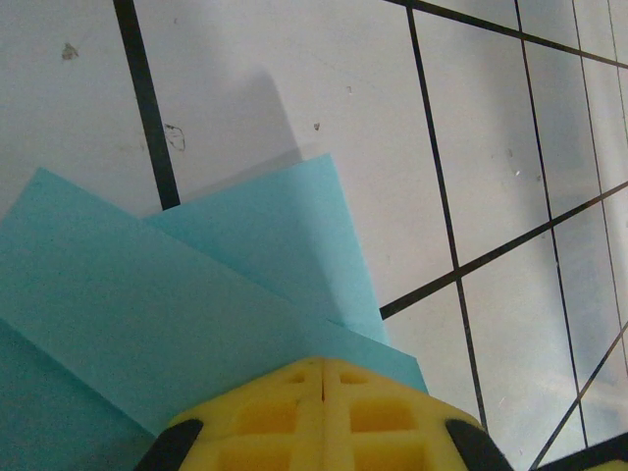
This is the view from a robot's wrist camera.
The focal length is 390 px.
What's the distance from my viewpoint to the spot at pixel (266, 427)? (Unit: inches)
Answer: 2.9
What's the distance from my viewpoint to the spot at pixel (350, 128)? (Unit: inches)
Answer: 4.5
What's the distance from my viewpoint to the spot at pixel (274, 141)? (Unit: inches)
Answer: 3.8
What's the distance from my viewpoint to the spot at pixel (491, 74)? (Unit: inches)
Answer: 6.9
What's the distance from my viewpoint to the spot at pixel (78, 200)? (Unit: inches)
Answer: 2.6
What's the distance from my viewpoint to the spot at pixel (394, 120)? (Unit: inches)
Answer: 5.0
